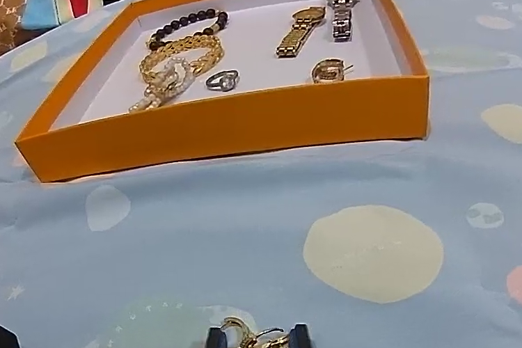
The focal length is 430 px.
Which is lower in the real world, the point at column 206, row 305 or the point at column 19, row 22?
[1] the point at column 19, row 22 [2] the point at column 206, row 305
[2]
